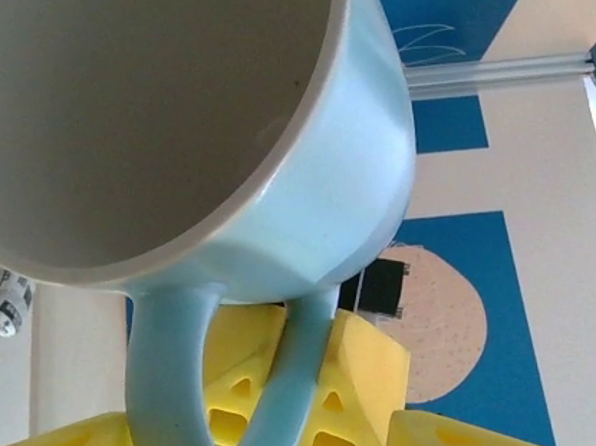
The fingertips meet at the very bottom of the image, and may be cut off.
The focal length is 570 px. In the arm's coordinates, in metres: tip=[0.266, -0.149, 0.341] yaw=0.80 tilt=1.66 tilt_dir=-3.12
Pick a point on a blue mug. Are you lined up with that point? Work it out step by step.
Blue mug: at (78, 128)
Where the gripper would land if it went straight down: (231, 443)
Offset right in the image ≈ -0.068 m
Offset up in the image ≈ 0.008 m
Image right, in the arm's axes = (cos(yaw), sin(yaw)) = (cos(0.80), sin(0.80)) = (0.697, 0.717)
Image up, in the arm's axes = (-sin(yaw), cos(yaw)) = (-0.717, 0.697)
Move = offset right × image right + offset up × image up = -0.068 × (0.697, 0.717) + 0.008 × (-0.717, 0.697) = (-0.053, -0.043) m
Goal = tip + move = (0.266, -0.149) + (-0.053, -0.043) = (0.213, -0.192) m
Distance to move = √((-0.053)² + (-0.043)²) = 0.068 m
Lined up (within 0.02 m)? 0.068 ≥ 0.02, so no
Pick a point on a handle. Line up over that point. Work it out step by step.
Handle: at (164, 395)
Where the gripper would land if it went straight down: (231, 443)
Offset right in the image ≈ -0.007 m
Offset up in the image ≈ -0.014 m (measured parallel to the ground, though from here the point appears above the landing spot)
Image right, in the arm's axes = (cos(yaw), sin(yaw)) = (cos(0.80), sin(0.80)) = (0.697, 0.717)
Image up, in the arm's axes = (-sin(yaw), cos(yaw)) = (-0.717, 0.697)
Move = offset right × image right + offset up × image up = -0.007 × (0.697, 0.717) + (-0.014) × (-0.717, 0.697) = (0.005, -0.015) m
Goal = tip + move = (0.266, -0.149) + (0.005, -0.015) = (0.271, -0.164) m
Distance to move = √(0.005² + (-0.015)²) = 0.016 m
Lined up to begin with (within 0.02 m)? 0.016 < 0.02, so yes
